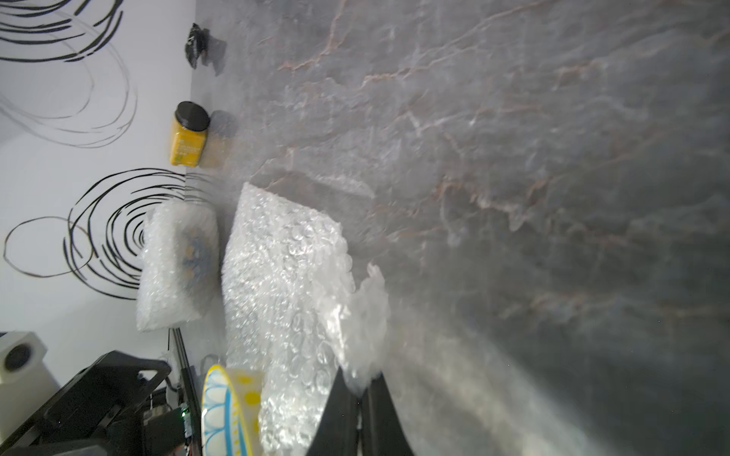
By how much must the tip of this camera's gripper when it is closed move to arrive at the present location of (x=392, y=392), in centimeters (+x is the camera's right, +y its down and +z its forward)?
(1.8, 3.2, 4.2)

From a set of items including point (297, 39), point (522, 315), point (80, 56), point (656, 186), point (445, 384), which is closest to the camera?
point (656, 186)

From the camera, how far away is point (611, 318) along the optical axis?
76 mm

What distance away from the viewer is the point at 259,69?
0.858ft

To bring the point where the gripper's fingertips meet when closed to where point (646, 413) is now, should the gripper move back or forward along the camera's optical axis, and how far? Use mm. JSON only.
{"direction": "back", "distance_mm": 24}

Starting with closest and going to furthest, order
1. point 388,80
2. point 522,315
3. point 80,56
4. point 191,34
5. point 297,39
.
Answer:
1. point 522,315
2. point 388,80
3. point 297,39
4. point 191,34
5. point 80,56

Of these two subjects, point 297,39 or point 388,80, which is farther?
point 297,39

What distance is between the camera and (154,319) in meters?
0.290

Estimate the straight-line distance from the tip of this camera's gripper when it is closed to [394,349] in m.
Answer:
0.046

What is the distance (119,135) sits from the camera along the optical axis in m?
0.515

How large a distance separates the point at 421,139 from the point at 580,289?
83mm

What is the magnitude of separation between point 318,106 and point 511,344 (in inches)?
6.95

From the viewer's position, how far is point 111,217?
0.554 m

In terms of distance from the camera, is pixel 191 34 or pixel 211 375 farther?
pixel 191 34

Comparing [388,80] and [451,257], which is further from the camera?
[388,80]

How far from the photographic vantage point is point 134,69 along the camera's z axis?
494 millimetres

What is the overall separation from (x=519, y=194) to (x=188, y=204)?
0.359m

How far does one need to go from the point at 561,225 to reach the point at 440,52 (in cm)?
8.6

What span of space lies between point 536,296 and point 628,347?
24 millimetres

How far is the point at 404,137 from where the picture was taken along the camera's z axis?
131 millimetres

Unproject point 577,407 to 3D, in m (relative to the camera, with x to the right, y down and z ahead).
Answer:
(0.071, 0.054, 0.082)

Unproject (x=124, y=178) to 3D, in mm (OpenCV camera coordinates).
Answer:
(-498, -97, 544)

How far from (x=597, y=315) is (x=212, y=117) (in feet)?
1.522

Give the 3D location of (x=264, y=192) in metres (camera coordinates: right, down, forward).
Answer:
(-0.092, -0.031, 0.249)

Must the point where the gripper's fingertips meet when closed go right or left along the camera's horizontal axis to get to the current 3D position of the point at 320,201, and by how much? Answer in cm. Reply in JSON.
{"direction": "left", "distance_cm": 2.8}

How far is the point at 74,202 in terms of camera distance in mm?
510

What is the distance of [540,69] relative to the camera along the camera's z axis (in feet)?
0.291
